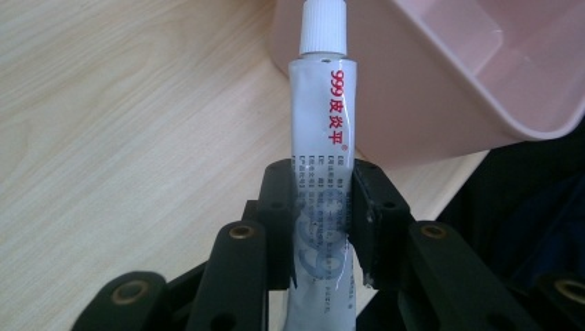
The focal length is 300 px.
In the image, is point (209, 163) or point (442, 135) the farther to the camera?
point (209, 163)

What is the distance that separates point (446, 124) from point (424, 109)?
13 mm

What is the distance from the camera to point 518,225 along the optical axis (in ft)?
1.062

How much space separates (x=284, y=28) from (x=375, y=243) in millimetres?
157

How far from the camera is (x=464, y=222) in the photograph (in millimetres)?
345

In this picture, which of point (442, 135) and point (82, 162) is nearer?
point (442, 135)

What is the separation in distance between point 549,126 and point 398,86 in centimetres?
6.7

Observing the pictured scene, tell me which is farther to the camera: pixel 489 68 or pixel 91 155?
pixel 489 68

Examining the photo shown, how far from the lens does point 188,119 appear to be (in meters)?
0.216

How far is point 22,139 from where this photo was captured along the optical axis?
0.190 m

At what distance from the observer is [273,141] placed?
22.8 cm

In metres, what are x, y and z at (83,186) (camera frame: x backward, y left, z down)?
(-0.194, 0.137, 0.014)

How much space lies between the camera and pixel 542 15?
0.259m

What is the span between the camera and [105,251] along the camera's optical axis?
0.628 ft

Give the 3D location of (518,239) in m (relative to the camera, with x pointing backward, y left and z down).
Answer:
(-0.316, -0.240, 0.078)

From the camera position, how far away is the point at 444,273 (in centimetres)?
5.8

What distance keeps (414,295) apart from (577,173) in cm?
40.0
